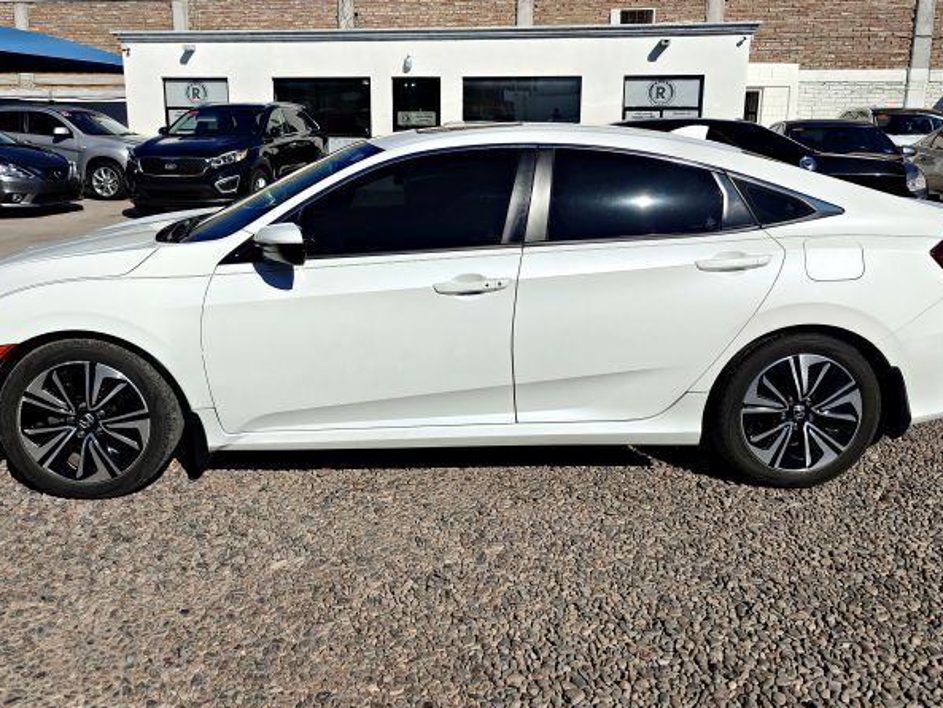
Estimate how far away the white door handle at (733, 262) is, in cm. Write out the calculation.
Endpoints: (696, 266), (771, 260)
True span ≈ 27.2 cm
Span in pixels = √((771 − 696)² + (266 − 260)²) = 75 px
Focal length ≈ 780 px
Distance from the camera = focal length × true span ÷ span in pixels = 780 × 27.2 ÷ 75 = 282.9 cm
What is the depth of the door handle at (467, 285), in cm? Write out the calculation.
Endpoints: (432, 287), (510, 282)
True span ≈ 28.3 cm
Span in pixels = √((510 − 432)² + (287 − 282)²) = 78 px
Distance from the camera = focal length × true span ÷ span in pixels = 780 × 28.3 ÷ 78 = 283.0 cm
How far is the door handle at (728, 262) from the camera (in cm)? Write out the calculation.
Endpoints: (696, 266), (771, 260)
True span ≈ 27.2 cm
Span in pixels = √((771 − 696)² + (266 − 260)²) = 75 px
Distance from the camera = focal length × true span ÷ span in pixels = 780 × 27.2 ÷ 75 = 282.9 cm
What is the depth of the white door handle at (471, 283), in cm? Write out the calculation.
Endpoints: (432, 287), (510, 282)
True span ≈ 28.3 cm
Span in pixels = √((510 − 432)² + (287 − 282)²) = 78 px
Distance from the camera = focal length × true span ÷ span in pixels = 780 × 28.3 ÷ 78 = 283.0 cm
